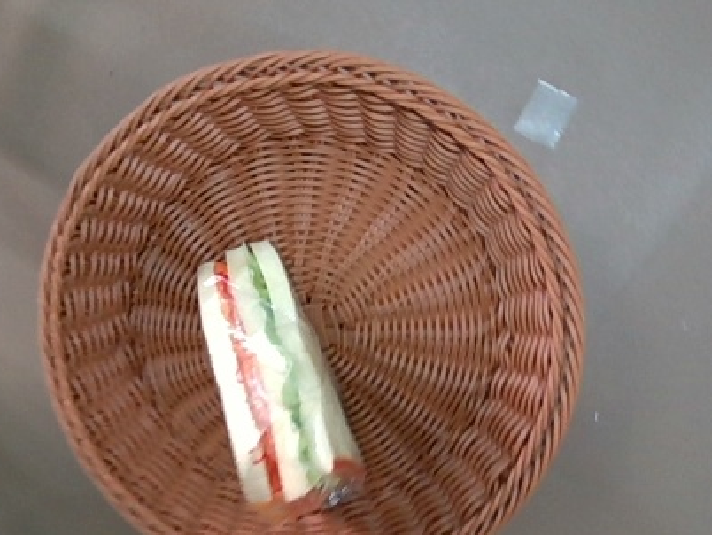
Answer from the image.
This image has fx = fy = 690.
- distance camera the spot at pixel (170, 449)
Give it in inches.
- The spot at pixel (170, 449) appears at a camera distance of 16.2 in.
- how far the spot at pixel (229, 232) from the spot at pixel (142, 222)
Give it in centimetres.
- Measured point to point, the spot at pixel (229, 232) and the spot at pixel (142, 222) are 5.2 cm apart.
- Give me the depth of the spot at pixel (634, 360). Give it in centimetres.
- From the lens, the spot at pixel (634, 360) is about 40.5 cm away.
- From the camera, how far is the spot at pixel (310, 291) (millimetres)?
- The spot at pixel (310, 291) has a depth from the camera of 400 mm.
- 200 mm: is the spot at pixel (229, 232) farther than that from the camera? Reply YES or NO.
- YES.
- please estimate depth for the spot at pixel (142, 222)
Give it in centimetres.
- Seen from the camera, the spot at pixel (142, 222) lies at a depth of 40.2 cm.
